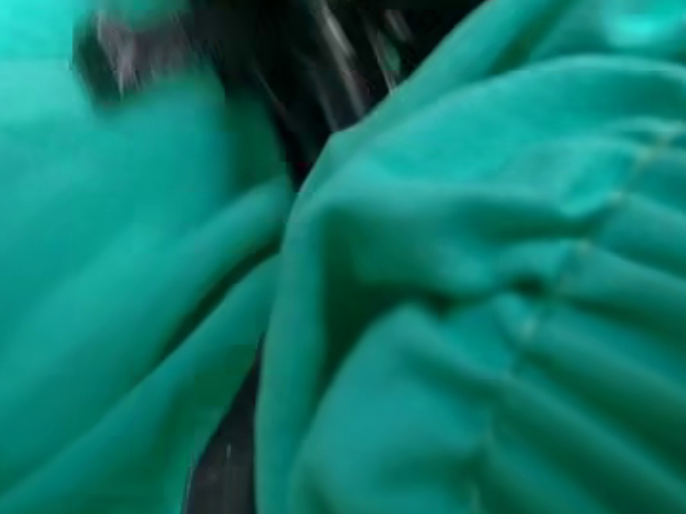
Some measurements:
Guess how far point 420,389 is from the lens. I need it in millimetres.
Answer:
66 mm
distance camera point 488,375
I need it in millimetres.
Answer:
66 mm
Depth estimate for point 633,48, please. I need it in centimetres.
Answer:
7.3 cm
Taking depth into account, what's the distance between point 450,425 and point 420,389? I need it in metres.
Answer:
0.004 m
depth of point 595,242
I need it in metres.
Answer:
0.068 m
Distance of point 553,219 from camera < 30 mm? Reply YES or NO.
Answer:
NO
